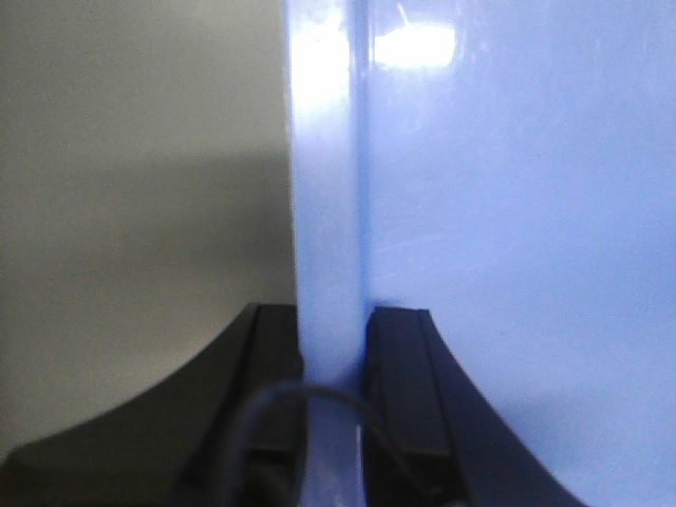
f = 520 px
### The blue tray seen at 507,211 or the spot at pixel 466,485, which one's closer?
spot at pixel 466,485

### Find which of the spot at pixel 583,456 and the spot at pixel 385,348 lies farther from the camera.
spot at pixel 583,456

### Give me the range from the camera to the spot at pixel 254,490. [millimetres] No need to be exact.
75

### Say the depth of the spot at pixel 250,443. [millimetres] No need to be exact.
75

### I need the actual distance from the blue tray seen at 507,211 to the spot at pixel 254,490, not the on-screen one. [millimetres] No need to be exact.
108

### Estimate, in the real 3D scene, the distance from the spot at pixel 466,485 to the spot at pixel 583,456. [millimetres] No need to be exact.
131

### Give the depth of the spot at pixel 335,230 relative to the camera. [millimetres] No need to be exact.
99

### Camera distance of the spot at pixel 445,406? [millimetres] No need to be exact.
80

